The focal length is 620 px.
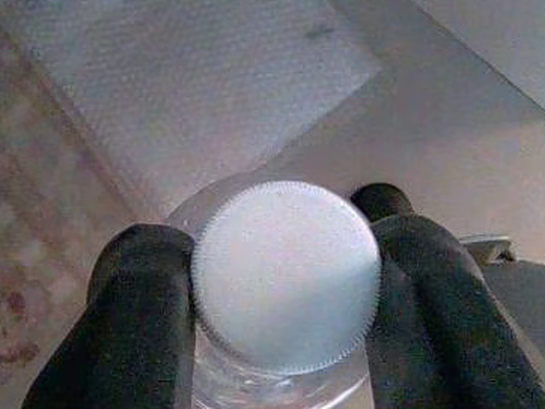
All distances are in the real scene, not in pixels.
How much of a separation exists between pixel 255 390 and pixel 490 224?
54.9cm

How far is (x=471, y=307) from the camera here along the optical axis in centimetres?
7.3

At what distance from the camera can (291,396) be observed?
4.33 inches

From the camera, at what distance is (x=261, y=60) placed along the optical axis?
61.7 cm

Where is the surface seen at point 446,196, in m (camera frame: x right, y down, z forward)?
(0.169, -0.007, 0.610)

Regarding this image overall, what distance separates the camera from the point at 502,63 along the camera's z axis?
58.3cm

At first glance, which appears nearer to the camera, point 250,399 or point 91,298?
point 91,298

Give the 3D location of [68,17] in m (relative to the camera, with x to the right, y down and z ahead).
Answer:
(-0.216, -0.197, 0.637)

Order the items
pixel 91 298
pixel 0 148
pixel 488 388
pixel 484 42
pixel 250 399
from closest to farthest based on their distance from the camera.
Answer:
pixel 488 388
pixel 91 298
pixel 250 399
pixel 484 42
pixel 0 148

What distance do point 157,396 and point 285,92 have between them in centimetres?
57.0

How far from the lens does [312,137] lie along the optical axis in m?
0.62

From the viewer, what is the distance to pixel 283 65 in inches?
24.23

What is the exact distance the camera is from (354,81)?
0.61 metres

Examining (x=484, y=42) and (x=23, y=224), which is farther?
(x=23, y=224)

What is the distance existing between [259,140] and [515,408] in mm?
568

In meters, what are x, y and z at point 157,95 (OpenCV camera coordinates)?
(-0.120, -0.112, 0.629)

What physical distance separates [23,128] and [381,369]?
2.095 feet

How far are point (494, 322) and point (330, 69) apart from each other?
561 mm

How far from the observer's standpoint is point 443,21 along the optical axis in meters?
0.59

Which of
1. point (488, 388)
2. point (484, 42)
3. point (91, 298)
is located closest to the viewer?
point (488, 388)

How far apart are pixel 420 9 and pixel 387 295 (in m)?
0.57

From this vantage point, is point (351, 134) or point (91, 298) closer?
point (91, 298)

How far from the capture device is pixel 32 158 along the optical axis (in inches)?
25.60
